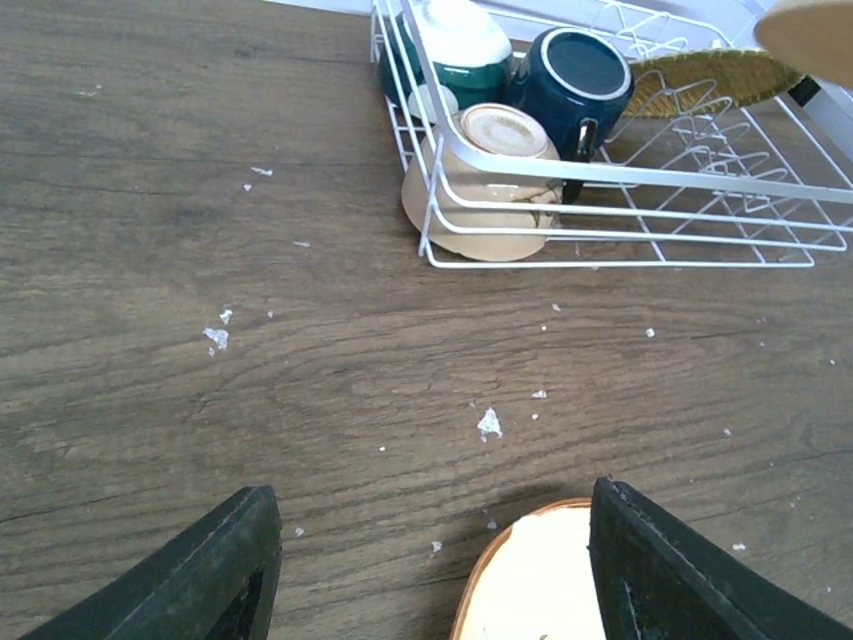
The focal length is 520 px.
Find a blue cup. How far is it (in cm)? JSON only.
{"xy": [573, 80], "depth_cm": 36.3}
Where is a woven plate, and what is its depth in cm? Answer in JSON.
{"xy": [751, 76], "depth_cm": 40.7}
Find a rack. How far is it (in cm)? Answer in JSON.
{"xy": [676, 196], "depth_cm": 50.1}
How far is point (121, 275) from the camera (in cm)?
29.6
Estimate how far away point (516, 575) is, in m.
0.247
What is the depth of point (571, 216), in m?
0.440
